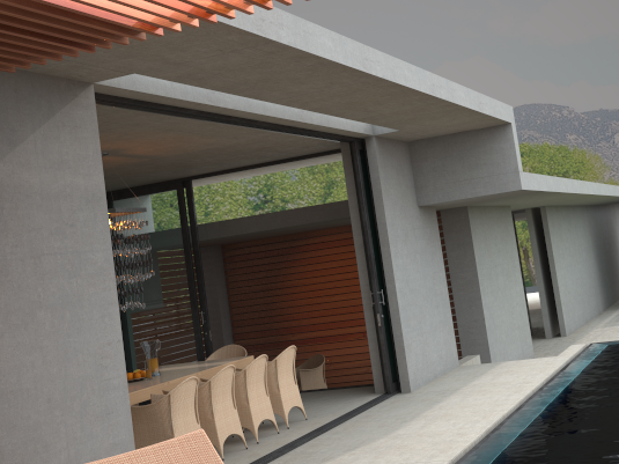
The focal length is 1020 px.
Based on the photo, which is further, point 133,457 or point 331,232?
point 331,232

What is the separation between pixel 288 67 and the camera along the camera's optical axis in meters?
7.89

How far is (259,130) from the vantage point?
11150 millimetres

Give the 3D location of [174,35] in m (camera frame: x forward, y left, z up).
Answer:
(6.37, 0.85, 1.23)

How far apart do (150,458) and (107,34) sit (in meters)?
2.43

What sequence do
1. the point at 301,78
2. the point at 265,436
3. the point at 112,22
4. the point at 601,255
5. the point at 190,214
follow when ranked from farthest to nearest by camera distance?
the point at 601,255 → the point at 190,214 → the point at 265,436 → the point at 301,78 → the point at 112,22

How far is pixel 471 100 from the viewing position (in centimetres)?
1184

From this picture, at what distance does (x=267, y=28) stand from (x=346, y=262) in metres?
11.5

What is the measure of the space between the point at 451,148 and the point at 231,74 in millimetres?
6756

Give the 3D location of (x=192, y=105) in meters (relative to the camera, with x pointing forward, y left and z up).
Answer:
(9.04, 1.03, 1.12)

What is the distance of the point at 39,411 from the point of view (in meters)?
6.54

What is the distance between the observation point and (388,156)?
13.5m

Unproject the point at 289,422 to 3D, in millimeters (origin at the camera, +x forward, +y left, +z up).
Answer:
(11744, 215, -2134)

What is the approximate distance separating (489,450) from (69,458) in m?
3.64

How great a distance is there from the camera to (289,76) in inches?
326

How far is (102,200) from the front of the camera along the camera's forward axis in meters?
7.42

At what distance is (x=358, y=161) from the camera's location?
13.0 metres

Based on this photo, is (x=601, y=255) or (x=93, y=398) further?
(x=601, y=255)

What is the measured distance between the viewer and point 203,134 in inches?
430

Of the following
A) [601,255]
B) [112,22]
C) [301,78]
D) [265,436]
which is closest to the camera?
[112,22]

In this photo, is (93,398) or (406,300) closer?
(93,398)

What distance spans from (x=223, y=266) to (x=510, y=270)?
17.5 feet

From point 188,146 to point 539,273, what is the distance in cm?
1362
